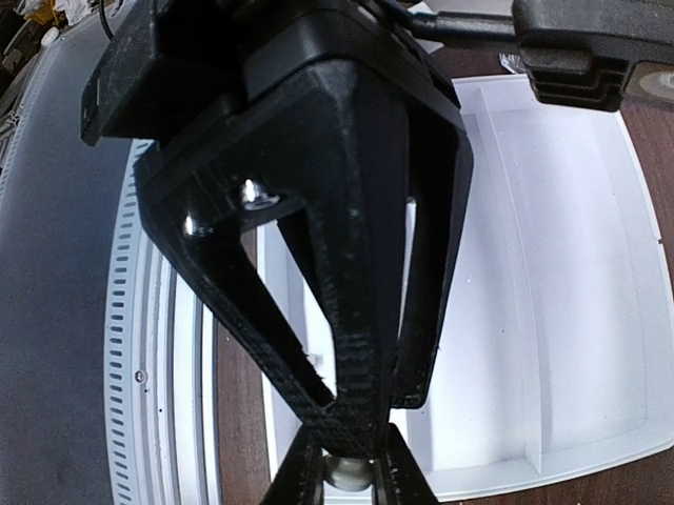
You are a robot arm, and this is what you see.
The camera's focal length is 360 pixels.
What's the camera depth reading for the surface at (192, 419)? Use centimetres.
24.7 centimetres
I want to know how far the surface at (617, 386) is from the camera. Use centimetres.
18.5 centimetres
If you stretched a string from the surface at (233, 435) straight to the surface at (544, 428), how long would it be? Use centimetres.
22.4 centimetres
What's the range from the camera to the surface at (246, 365)? Use centimetres.
24.9 centimetres
Give the depth of the surface at (544, 428) relative to the camera. Use centimetres.
19.2 centimetres
The surface at (246, 365) is how far from the surface at (311, 335)? Use centimetres.
5.7 centimetres
I need to know which of the surface at (549, 340) and the surface at (233, 435) is farther from the camera.
the surface at (233, 435)
